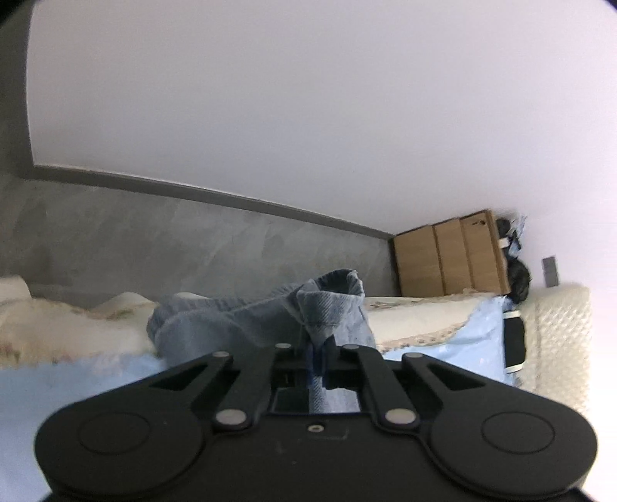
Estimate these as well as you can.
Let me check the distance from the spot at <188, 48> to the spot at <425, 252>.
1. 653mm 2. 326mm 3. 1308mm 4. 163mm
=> 3
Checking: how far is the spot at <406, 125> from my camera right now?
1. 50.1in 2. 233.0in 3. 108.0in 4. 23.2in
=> 4
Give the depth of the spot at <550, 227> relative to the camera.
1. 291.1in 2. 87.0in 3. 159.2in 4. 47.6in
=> 4
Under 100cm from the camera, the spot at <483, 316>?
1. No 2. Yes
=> 2
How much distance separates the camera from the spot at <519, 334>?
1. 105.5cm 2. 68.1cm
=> 1
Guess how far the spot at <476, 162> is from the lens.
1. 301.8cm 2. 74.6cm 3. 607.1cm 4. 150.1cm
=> 2
